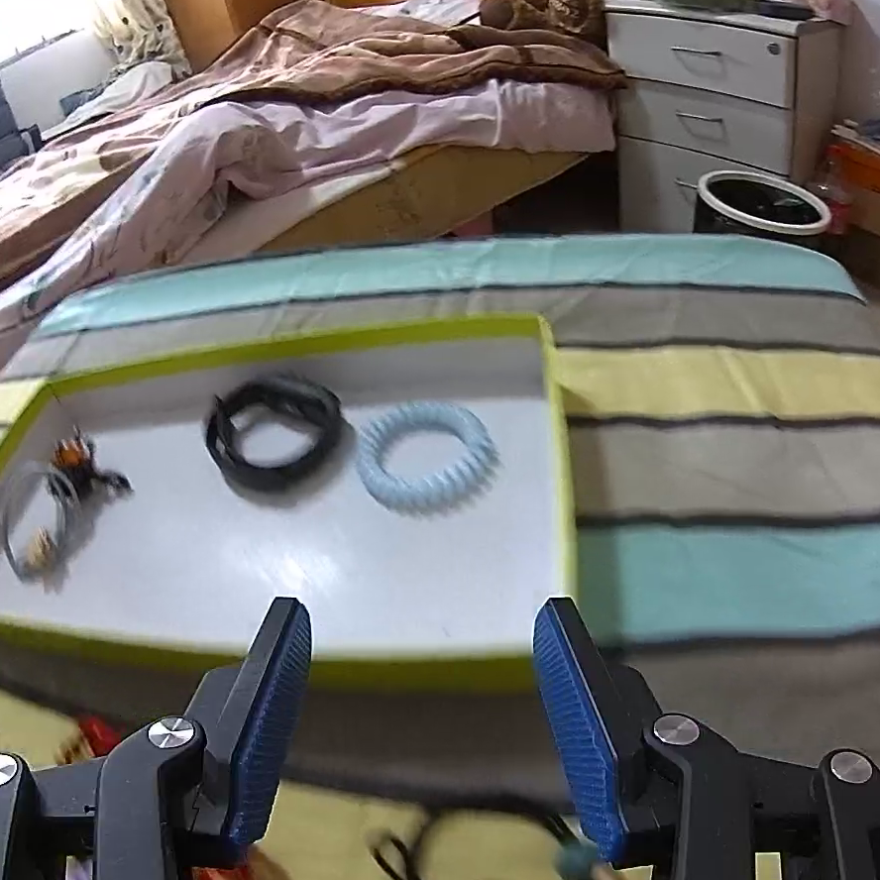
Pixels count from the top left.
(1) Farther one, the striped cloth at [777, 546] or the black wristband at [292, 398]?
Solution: black wristband
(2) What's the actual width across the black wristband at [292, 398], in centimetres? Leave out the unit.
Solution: 5.8
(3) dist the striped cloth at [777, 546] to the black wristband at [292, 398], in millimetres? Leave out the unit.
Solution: 208
